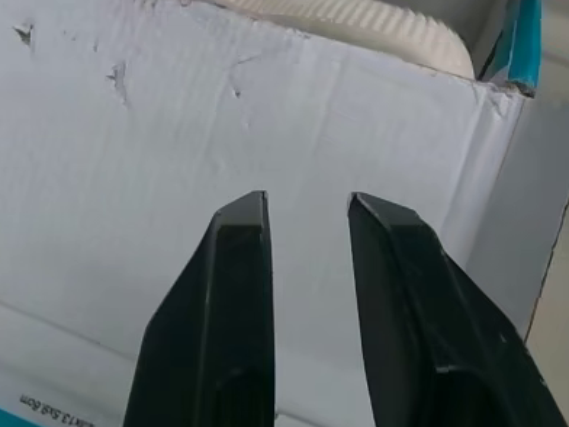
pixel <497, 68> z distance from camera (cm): 20.0
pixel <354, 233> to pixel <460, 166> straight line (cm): 8.7
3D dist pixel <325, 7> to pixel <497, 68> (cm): 6.3
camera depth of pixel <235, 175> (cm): 17.8
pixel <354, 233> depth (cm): 9.4
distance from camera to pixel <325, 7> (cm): 19.9
